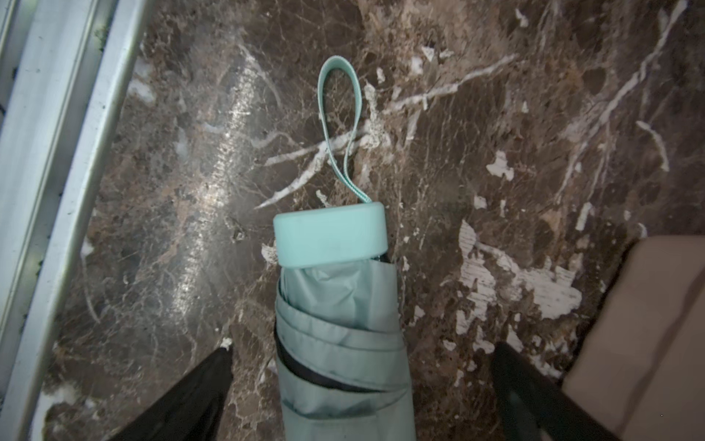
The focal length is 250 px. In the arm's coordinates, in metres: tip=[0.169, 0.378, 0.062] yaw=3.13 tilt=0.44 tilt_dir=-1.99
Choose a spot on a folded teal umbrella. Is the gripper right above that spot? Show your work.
Folded teal umbrella: at (339, 323)
Going straight down, the gripper lands at: (356, 345)
Offset right in the image ~ -0.007 m
Offset up in the image ~ 0.008 m
Image right, in the arm's axes = (cos(yaw), sin(yaw)) = (cos(3.13), sin(3.13)) = (-1.000, 0.012)
Image up, in the arm's axes = (-sin(yaw), cos(yaw)) = (-0.012, -1.000)
Move = offset right * image right + offset up * image up = -0.007 * (-1.000, 0.012) + 0.008 * (-0.012, -1.000) = (0.007, -0.008) m
New position = tip + move = (0.169, 0.378) + (0.007, -0.008) = (0.176, 0.370) m
Distance to move = sqrt(0.007**2 + (-0.008)**2) = 0.011 m
Lined up (within 0.02 m)? 0.011 < 0.02, so yes
